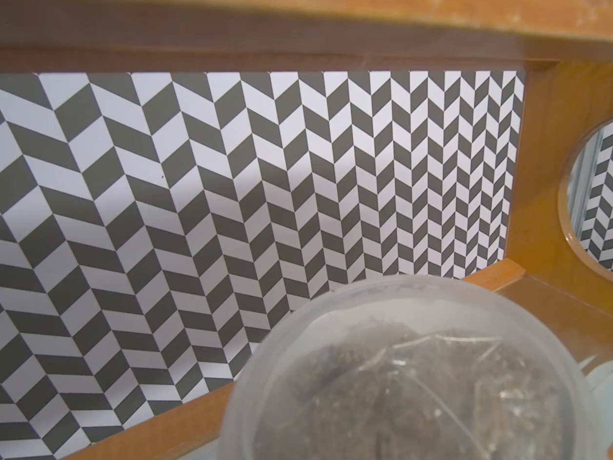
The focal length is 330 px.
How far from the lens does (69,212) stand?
31.5cm

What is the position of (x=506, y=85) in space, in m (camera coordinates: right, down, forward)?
(0.281, -0.192, 0.419)

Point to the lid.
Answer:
[405,400]

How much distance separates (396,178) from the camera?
40.3cm

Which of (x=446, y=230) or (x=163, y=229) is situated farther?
(x=446, y=230)

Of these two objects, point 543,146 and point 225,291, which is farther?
point 225,291

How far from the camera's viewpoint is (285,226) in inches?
14.75

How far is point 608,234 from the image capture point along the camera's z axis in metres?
0.467

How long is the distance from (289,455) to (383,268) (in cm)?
37.7

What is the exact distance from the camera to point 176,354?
37.4 cm

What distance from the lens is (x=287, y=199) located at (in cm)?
36.7

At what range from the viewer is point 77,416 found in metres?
0.360

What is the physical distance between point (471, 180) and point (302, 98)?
0.892 feet

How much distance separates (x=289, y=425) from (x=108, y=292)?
0.305 metres

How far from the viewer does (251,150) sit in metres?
0.343

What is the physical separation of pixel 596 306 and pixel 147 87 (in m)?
0.361

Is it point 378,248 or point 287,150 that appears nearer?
point 287,150

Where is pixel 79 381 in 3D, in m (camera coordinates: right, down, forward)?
(-0.200, 0.131, 0.352)
